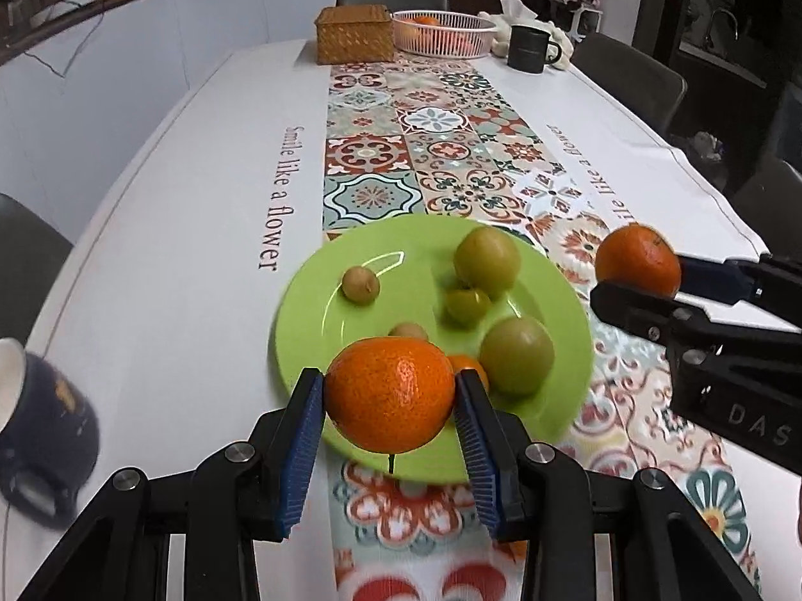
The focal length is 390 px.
Input: Would cropping away the right half of the photo leave the black mug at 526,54 in it?
Output: no
Input: Suppose a cable pulls the orange at 387,386 and the black mug toward the lens at the same speed. Does the black mug arrive first?
Output: no
Input: If this photo were flipped horizontally, left to right, would the orange at 387,386 be on the left or right side of the black mug?
Output: right
Input: If y increases upward from the bottom of the image, is the y of the black mug minus the y of the orange at 387,386 positive or negative?
Output: positive
Input: If a grayscale depth render shows close things white and distant things black, which would be blacker, the black mug or the orange at 387,386?
Output: the black mug
